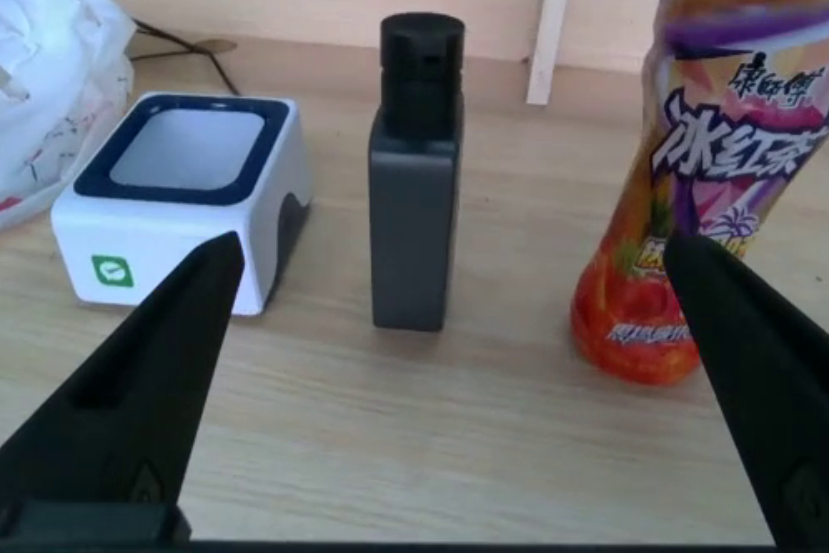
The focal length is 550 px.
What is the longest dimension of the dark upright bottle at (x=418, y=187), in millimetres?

approximately 135 millimetres

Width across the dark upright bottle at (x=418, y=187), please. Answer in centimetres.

approximately 3.4 centimetres

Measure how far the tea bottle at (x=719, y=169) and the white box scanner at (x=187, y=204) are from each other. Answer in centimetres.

approximately 21.3 centimetres

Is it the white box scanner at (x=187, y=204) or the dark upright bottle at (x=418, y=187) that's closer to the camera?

the dark upright bottle

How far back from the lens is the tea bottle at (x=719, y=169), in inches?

approximately 6.9 inches

